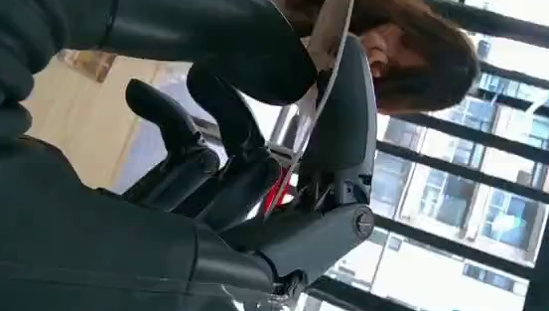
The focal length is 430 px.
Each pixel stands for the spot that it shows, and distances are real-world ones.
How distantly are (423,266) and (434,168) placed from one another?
0.753 meters

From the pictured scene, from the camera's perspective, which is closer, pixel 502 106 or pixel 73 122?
pixel 73 122

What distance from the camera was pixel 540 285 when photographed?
2.755 metres

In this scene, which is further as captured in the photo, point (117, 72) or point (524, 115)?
point (524, 115)

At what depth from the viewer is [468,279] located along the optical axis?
3031 mm

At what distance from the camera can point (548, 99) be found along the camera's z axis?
2.935 m

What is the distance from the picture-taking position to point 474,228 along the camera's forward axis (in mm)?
3075

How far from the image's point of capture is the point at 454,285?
3.059 metres

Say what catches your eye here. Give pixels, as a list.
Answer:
- windows (501,142)

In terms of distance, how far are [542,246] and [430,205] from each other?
2.693 feet

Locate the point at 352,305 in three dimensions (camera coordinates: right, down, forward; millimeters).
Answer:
(589, 1114, 3197)

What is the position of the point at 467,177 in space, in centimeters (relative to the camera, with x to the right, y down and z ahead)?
(146.8, 16.9, 313.2)

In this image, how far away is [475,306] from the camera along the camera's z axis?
2974mm

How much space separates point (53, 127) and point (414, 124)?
304.7 cm

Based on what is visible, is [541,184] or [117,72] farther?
[541,184]

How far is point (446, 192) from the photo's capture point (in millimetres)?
3202

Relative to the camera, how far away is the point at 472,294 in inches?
118.05

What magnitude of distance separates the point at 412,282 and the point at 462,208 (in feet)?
2.219
